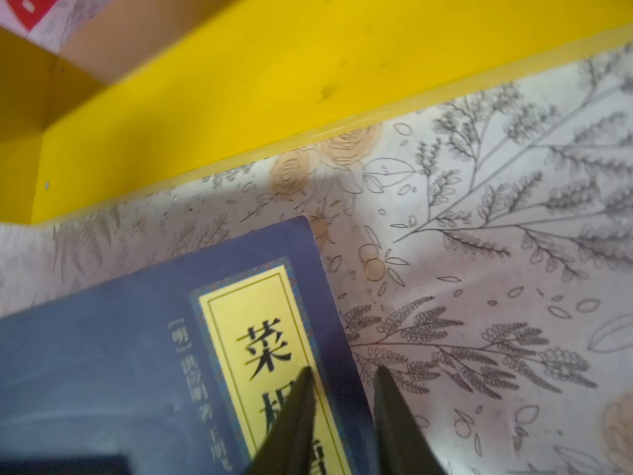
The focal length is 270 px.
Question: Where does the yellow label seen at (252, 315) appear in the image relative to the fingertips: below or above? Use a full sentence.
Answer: In the image, the yellow label seen at (252, 315) is above the fingertips.

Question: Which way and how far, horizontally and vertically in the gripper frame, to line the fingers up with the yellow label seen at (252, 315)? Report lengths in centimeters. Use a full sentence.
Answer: It's 3.0 centimeters to the left and 2.4 centimeters up in the gripper's frame.

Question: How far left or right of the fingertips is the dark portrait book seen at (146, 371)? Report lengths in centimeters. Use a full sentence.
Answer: The lateral offset of the dark portrait book seen at (146, 371) from the gripper fingertips is 6.3 centimeters to the left.

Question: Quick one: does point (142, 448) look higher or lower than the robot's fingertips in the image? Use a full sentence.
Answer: In the image, point (142, 448) appears lower than the robot's fingertips.

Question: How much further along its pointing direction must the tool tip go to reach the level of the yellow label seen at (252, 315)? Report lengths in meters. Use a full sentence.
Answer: The fingertips would come level with the yellow label seen at (252, 315) after a forward move of 0.006 meters.

